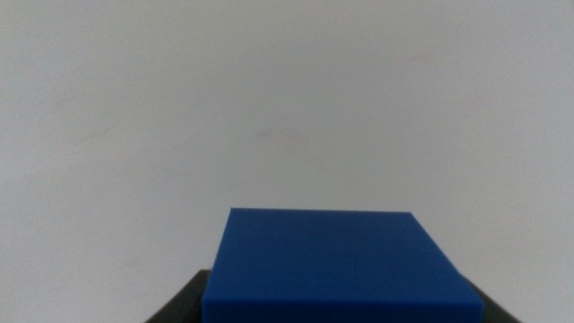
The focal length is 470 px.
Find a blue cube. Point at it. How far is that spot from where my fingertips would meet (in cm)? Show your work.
Where the fingertips would meet: at (326, 304), depth: about 11.9 cm
Blue cube: at (338, 291), depth: about 10.5 cm
Forward = object depth - fingertip depth = 10.5 - 11.9 = -1.4 cm
Right of the fingertips: about 0.2 cm
Down from the fingertips: about -0.7 cm
Straight-line distance = sqrt(forward^2 + right^2 + down^2) = sqrt((-1.4)^2 + 0.2^2 + (-0.7)^2) = 1.6 cm
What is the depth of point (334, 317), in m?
0.102
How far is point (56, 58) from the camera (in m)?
0.339
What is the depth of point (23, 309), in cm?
34.3
